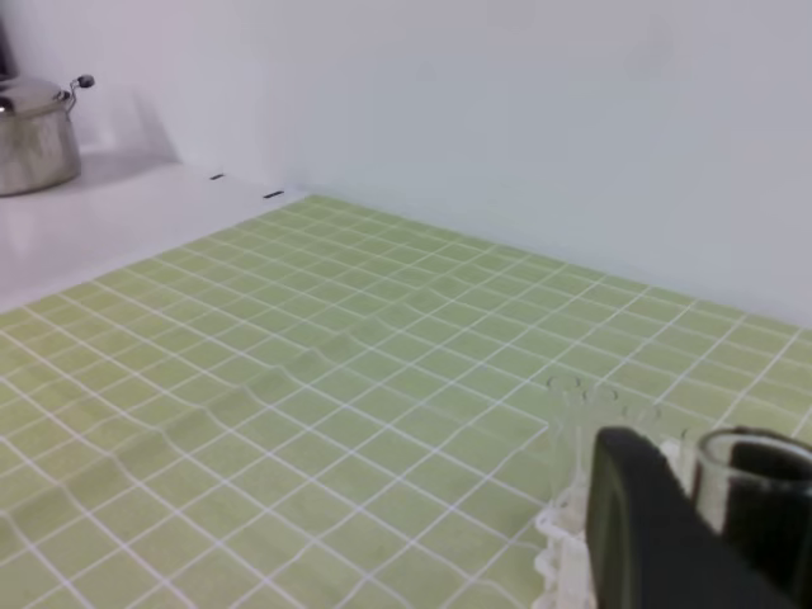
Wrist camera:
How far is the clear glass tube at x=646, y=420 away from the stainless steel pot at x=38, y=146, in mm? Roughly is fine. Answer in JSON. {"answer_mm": 964}
